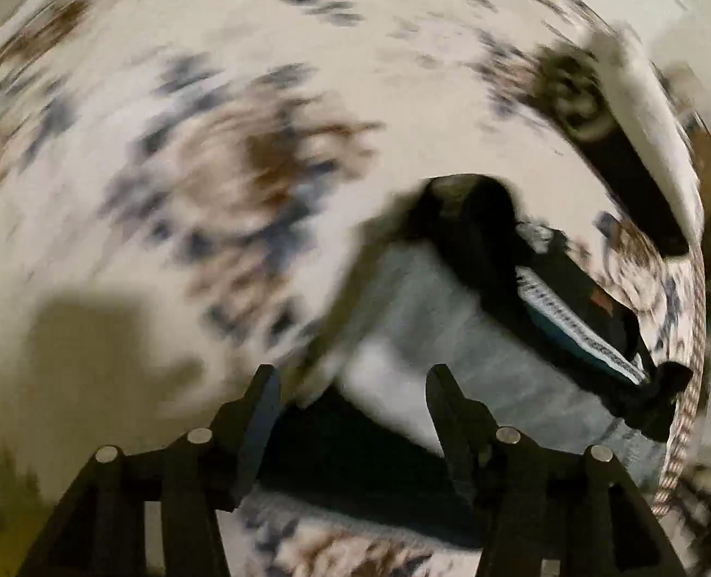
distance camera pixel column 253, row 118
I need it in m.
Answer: ~0.227 m
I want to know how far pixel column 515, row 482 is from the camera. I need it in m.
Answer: ~0.059 m
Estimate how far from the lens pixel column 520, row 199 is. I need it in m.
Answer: ~0.283 m
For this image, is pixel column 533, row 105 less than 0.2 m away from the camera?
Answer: no
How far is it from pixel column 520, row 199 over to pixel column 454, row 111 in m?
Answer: ~0.106 m
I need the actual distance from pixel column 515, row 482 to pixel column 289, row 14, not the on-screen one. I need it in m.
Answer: ~0.399 m
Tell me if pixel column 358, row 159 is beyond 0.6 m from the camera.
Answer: no
